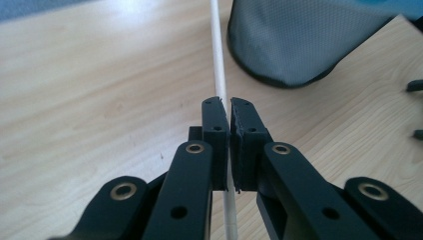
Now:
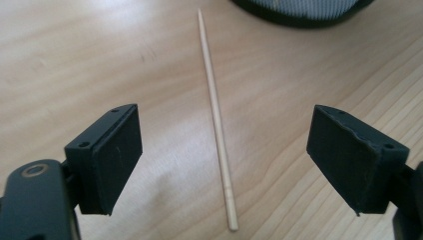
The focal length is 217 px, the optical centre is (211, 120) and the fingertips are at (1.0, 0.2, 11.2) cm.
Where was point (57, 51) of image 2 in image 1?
[130, 97]
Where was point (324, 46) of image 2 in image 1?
[293, 101]
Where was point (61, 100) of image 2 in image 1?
[136, 130]
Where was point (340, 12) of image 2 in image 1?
[304, 81]
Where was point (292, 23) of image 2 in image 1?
[275, 84]
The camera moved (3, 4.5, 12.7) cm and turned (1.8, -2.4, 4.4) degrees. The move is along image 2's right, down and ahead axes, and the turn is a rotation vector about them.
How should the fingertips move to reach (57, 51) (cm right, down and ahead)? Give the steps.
Same point in image 1: (130, 97)
Lens distortion: small
Corrected for the turn = (130, 97) rotated by (-1.8, 2.4, -4.4) degrees = (139, 110)
Disparity in x = 139 − 57 = 82 px
Pixels from centre = 139 − 211 = -72 px
Depth = (focal length × move right − pixels from centre × move ahead) ÷ disparity = (217 × 3 − (-72) × 12.7) ÷ 82 = (651 − (-914.4)) ÷ 82 = 1565.4 ÷ 82 = 19.1 cm
Right of the camera ≈ -13.8 cm
Down from the camera ≈ -6.1 cm
Offset = (right, down, depth) − fingertips = (-13.8, -6.1, 19.1) − (1.0, 0.2, 11.2) = (-14.8, -6.3, 7.9) cm
If I closed now, would that point be between the fingertips? no
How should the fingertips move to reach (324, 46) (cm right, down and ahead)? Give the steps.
Same point in image 1: (293, 101)
Lens distortion: small
Corrected for the turn = (293, 101) rotated by (-1.8, 2.4, -4.4) degrees = (302, 101)
Disparity in y = 101 − 46 = 55 px
Pixels from centre = 101 − 120 = -19 px
Depth = (focal length × move down − pixels from centre × move ahead) ÷ disparity = (217 × 4.5 − (-19) × 12.7) ÷ 55 = (976.5 − (-241.3)) ÷ 55 = 1217.8 ÷ 55 = 22.1 cm
Right of the camera = (x − centre x) × depth ÷ focal length = (324 − 211) × 22.1 ÷ 217 = 11.5 cm
Down from the camera = (y − centre y) × depth ÷ focal length = (46 − 120) × 22.1 ÷ 217 = -7.5 cm
Offset = (right, down, depth) − fingertips = (11.5, -7.5, 22.1) − (1.0, 0.2, 11.2) = (10.5, -7.7, 10.9) cm
If I closed now, would that point be between the fingertips? no
